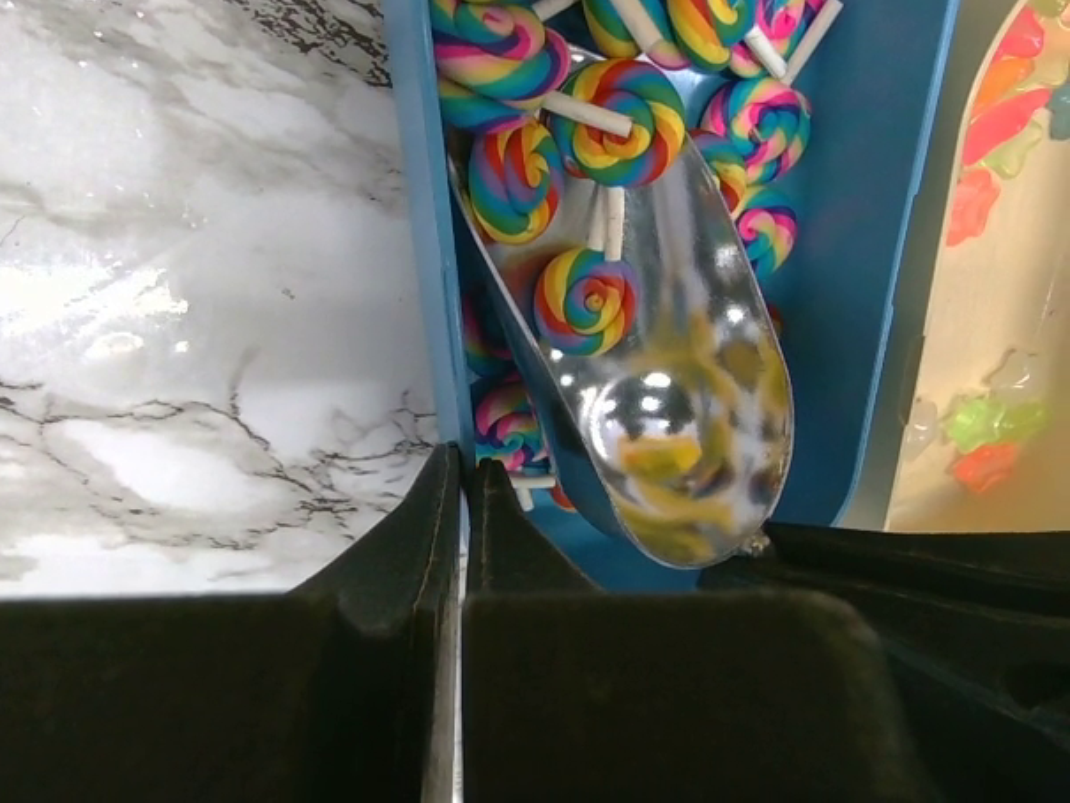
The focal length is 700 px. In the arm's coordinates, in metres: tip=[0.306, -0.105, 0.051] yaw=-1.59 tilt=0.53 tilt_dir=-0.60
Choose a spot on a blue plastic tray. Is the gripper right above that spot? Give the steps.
Blue plastic tray: pixel (871, 82)
Spot straight below the gripper: (449, 417)
Offset right in the image ≈ 0.091 m
Offset up in the image ≈ 0.077 m
Image right, in the arm's axes = (cos(yaw), sin(yaw)) = (cos(-1.59), sin(-1.59)) = (-0.019, -1.000)
Image up, in the arm's axes = (-sin(yaw), cos(yaw)) = (1.000, -0.019)
Move = offset right × image right + offset up × image up = 0.091 × (-0.019, -1.000) + 0.077 × (1.000, -0.019) = (0.075, -0.092) m
Target = tip + move = (0.306, -0.105) + (0.075, -0.092) = (0.381, -0.197) m
Length of the move = √(0.075² + (-0.092)²) = 0.119 m
Lined up (within 0.02 m)? 0.119 ≥ 0.02, so no
